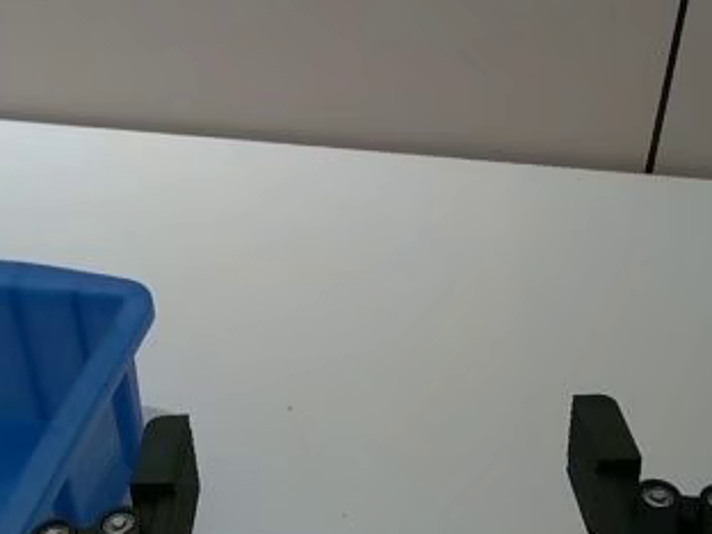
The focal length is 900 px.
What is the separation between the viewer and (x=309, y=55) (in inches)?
20.45

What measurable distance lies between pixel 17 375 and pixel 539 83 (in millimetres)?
319

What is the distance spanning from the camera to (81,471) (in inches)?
11.28

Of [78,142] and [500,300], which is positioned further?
[78,142]

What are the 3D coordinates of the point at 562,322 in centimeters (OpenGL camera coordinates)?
(9.6, -2.6, -42.2)

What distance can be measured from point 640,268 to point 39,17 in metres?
0.374

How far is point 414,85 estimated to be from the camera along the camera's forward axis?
0.521m

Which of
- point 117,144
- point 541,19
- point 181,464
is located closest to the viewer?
point 181,464

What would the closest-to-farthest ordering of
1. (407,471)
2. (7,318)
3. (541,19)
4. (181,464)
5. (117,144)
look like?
1. (181,464)
2. (7,318)
3. (407,471)
4. (541,19)
5. (117,144)

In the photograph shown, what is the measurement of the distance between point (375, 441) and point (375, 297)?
87 mm

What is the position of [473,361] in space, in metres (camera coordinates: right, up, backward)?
(0.052, -0.041, -0.401)

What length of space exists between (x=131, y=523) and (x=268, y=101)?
42.0 centimetres

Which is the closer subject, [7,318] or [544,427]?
[7,318]

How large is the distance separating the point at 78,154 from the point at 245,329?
19.0cm

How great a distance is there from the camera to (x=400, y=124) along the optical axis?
0.537m

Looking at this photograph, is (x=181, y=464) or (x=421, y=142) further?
(x=421, y=142)

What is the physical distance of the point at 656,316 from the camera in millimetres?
425

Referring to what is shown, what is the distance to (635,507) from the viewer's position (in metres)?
0.152

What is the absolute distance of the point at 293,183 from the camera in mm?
509

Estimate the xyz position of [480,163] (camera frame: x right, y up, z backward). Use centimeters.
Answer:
(7.3, 6.2, -52.8)

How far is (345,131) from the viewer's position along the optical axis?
0.546m

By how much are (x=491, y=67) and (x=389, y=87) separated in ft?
0.201

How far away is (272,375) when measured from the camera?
39.3 cm
